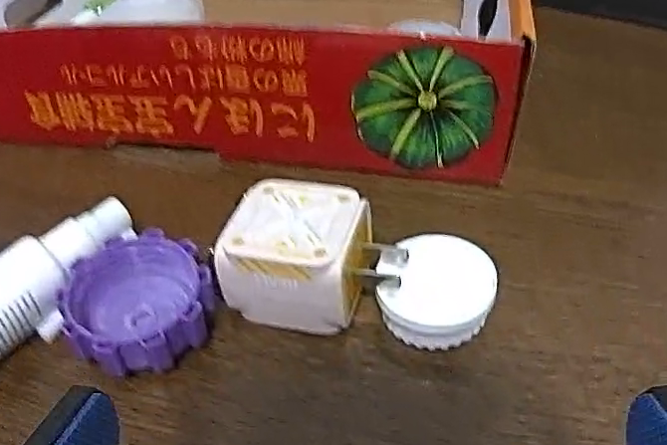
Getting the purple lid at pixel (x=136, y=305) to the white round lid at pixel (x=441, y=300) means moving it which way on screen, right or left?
right
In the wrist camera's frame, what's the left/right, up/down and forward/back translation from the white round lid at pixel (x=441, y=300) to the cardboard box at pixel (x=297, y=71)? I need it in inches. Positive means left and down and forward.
(2.0, -3.3, 1.9)
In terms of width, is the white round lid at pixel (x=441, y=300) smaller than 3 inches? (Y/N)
Y
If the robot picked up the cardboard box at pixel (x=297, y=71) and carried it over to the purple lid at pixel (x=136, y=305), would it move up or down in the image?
down
